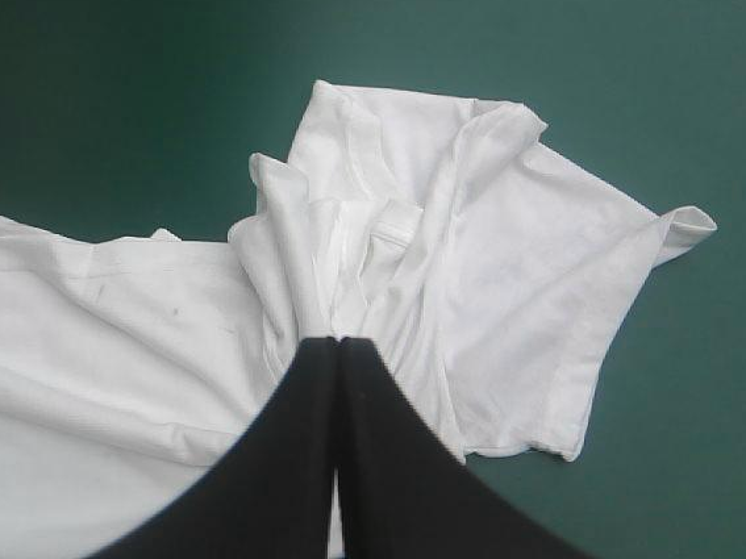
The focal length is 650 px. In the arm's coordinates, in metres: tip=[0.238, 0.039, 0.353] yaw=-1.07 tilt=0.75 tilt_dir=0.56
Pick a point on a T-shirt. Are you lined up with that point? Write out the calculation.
T-shirt: pixel (463, 230)
Going straight down, the gripper lands at: (352, 447)
Error right in the picture: about 0.070 m
Error up in the picture: about 0.130 m
Picture right, in the arm's axes = (cos(yaw), sin(yaw)) = (cos(-1.07), sin(-1.07)) = (0.480, -0.877)
Picture up, in the arm's axes = (-sin(yaw), cos(yaw)) = (0.877, 0.480)
Move = error right * picture right + error up * picture up = 0.070 * (0.480, -0.877) + 0.130 * (0.877, 0.480) = (0.148, 0.001) m
New position = tip + move = (0.238, 0.039) + (0.148, 0.001) = (0.386, 0.040) m
Length of the move = sqrt(0.148^2 + 0.001^2) = 0.148 m
Lined up (within 0.02 m)? 0.148 >= 0.02, so no
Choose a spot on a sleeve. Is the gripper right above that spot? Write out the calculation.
Sleeve: pixel (679, 228)
Going straight down, the gripper lands at: (352, 447)
Error right in the picture: about 0.195 m
Error up in the picture: about 0.127 m
Picture right, in the arm's axes = (cos(yaw), sin(yaw)) = (cos(-1.07), sin(-1.07)) = (0.480, -0.877)
Picture up, in the arm's axes = (-sin(yaw), cos(yaw)) = (0.877, 0.480)
Move = error right * picture right + error up * picture up = 0.195 * (0.480, -0.877) + 0.127 * (0.877, 0.480) = (0.205, -0.110) m
New position = tip + move = (0.238, 0.039) + (0.205, -0.110) = (0.443, -0.071) m
Length of the move = sqrt(0.205^2 + (-0.110)^2) = 0.233 m
Lined up (within 0.02 m)? 0.233 >= 0.02, so no
